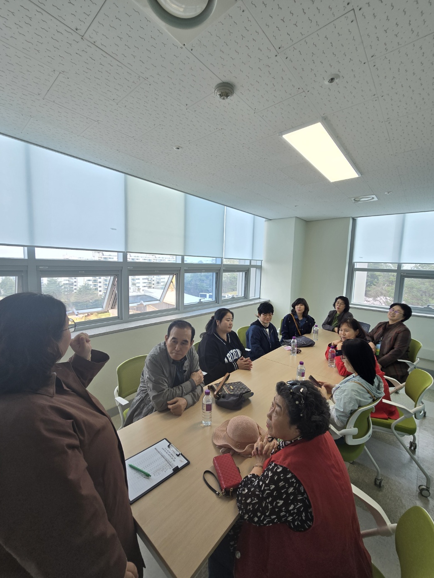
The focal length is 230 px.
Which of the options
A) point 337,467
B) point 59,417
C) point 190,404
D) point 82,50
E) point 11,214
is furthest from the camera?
point 11,214

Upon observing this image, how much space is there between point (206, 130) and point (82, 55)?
98cm

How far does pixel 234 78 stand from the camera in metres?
1.47

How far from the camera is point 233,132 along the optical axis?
2034 mm

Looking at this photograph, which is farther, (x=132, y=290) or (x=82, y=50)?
(x=132, y=290)

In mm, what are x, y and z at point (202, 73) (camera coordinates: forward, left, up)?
(1428, 91, 1321)

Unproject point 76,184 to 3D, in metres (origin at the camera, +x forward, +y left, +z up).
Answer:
(2.69, 1.62, 1.20)

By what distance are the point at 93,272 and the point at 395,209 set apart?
17.4 feet

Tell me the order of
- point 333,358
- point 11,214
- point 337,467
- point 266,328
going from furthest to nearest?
point 266,328
point 333,358
point 11,214
point 337,467

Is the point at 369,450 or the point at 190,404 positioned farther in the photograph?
the point at 369,450

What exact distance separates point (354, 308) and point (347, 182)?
3077 millimetres

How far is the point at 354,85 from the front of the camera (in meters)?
1.49

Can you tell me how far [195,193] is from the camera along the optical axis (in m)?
3.85

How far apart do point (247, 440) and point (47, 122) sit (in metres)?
2.83

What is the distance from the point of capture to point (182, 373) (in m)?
1.92

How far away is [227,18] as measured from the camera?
1102 millimetres

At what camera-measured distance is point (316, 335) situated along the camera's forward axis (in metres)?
3.77

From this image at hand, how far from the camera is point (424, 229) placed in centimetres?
450

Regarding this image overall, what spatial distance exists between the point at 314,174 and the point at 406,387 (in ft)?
8.41

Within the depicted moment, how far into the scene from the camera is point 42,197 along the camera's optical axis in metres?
2.46

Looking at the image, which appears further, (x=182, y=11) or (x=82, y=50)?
(x=82, y=50)

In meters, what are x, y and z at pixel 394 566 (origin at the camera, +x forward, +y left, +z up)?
(1.46, -1.11, -1.74)

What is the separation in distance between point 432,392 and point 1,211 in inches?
236
